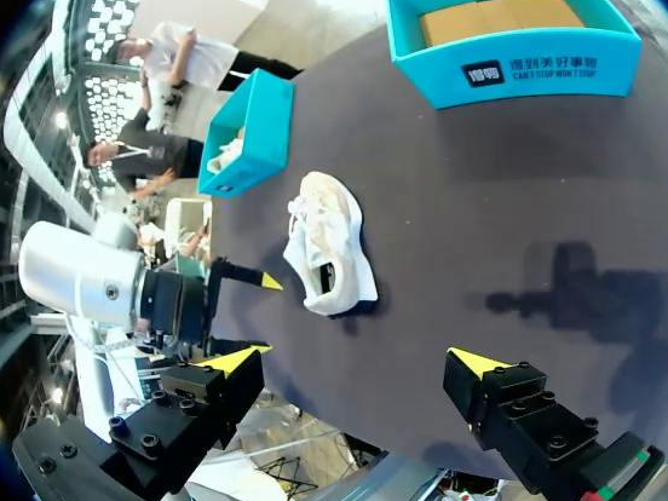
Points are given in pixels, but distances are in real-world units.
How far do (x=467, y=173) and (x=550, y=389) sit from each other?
34.8 cm

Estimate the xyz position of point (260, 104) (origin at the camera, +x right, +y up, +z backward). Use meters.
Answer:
(-0.202, 0.389, -0.583)

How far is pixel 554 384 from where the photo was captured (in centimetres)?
21.6

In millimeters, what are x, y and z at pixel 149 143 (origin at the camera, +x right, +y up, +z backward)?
(-1411, 814, -1426)

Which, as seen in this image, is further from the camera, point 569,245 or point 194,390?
point 569,245

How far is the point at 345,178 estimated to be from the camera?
50.3 centimetres

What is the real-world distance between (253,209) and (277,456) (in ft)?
9.36

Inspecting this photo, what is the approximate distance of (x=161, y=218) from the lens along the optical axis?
690.3cm

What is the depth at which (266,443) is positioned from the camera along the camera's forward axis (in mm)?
2282

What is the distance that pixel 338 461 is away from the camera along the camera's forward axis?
151.6 cm

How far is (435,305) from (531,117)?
13.24 inches

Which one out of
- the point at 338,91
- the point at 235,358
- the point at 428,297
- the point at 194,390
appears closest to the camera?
the point at 194,390

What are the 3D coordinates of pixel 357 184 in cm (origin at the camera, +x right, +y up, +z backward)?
(4.5, 12.8, -48.1)

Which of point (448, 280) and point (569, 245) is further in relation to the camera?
point (448, 280)

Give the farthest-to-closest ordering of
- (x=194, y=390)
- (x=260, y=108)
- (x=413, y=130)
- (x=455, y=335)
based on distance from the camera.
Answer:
(x=260, y=108) > (x=413, y=130) > (x=455, y=335) > (x=194, y=390)

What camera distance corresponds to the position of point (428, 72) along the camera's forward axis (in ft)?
0.89

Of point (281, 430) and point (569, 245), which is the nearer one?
point (569, 245)

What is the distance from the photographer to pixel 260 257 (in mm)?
715

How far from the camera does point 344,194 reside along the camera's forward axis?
17.71 inches

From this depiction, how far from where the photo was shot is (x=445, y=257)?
1.168ft

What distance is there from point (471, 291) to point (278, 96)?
0.69 metres

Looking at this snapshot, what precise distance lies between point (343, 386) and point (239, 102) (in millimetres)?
898

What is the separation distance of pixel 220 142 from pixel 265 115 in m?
0.37
